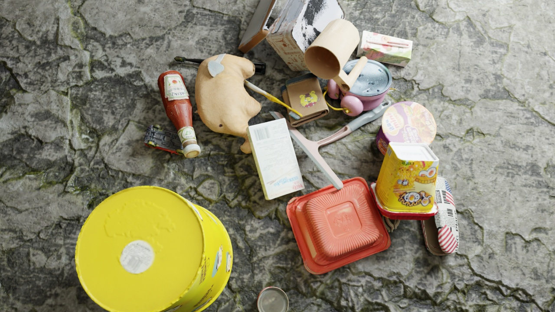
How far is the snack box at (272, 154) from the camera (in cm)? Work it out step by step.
Edges: (264, 122), (285, 195)
Actual span ≈ 15.8 cm
Apparent span = √((285 - 264)² + (195 - 122)²) = 76 px
Focal length ≈ 400 px
Depth = focal length · actual span / apparent span = 400 · 15.8 / 76 = 83.2 cm
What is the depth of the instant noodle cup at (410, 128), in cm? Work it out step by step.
Edges: (377, 132), (436, 132)
Actual span ≈ 12.5 cm
Apparent span = 436 - 377 = 59 px
Depth = focal length · actual span / apparent span = 400 · 12.5 / 59 = 84.7 cm
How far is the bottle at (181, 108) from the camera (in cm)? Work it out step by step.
Edges: (167, 70), (193, 157)
Actual span ≈ 19.4 cm
Apparent span = √((193 - 167)² + (157 - 70)²) = 91 px
Depth = focal length · actual span / apparent span = 400 · 19.4 / 91 = 85.3 cm
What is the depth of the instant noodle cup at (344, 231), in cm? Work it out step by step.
Edges: (295, 240), (378, 211)
Actual span ≈ 17.6 cm
Apparent span = √((378 - 295)² + (240 - 211)²) = 88 px
Depth = focal length · actual span / apparent span = 400 · 17.6 / 88 = 80.0 cm
